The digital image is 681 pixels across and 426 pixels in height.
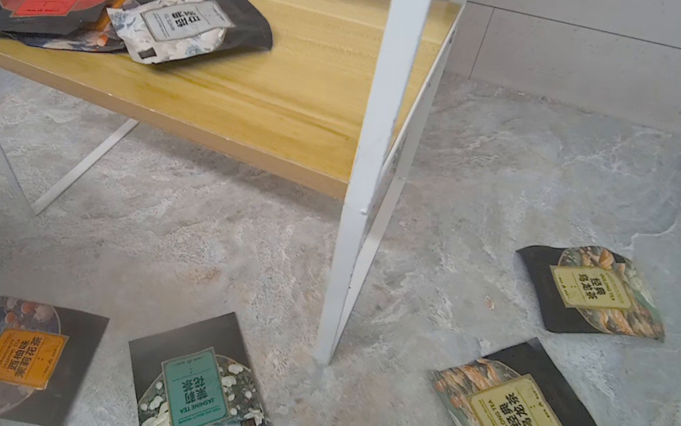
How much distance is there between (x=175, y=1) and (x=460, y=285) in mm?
292

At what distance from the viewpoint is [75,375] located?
0.29 m

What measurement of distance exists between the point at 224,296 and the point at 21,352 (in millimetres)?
151

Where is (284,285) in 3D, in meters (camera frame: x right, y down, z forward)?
(-0.048, 0.055, 0.361)

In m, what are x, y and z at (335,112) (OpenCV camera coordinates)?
(-0.004, -0.049, 0.237)

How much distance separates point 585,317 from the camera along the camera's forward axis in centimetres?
37.5

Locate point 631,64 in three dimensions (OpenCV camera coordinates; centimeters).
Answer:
(31.1, -15.1, 54.4)

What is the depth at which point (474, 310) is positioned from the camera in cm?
37.1

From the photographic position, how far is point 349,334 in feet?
1.12

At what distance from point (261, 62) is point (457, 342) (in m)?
0.23

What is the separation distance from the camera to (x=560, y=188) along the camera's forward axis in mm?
474

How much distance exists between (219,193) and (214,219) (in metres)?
0.03

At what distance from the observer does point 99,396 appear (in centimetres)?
28.6

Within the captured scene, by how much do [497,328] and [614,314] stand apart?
91mm

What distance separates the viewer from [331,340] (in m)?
0.30

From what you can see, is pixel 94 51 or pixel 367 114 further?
pixel 94 51

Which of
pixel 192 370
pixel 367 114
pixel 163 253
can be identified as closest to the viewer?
pixel 367 114

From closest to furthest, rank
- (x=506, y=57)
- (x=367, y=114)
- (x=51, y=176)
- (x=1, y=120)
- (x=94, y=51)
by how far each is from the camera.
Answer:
1. (x=367, y=114)
2. (x=94, y=51)
3. (x=51, y=176)
4. (x=1, y=120)
5. (x=506, y=57)

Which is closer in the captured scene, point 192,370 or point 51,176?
point 192,370

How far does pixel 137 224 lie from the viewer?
38.3 cm

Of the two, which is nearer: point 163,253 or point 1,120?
point 163,253

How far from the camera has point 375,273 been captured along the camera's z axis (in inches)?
14.94

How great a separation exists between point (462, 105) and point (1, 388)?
0.52 meters
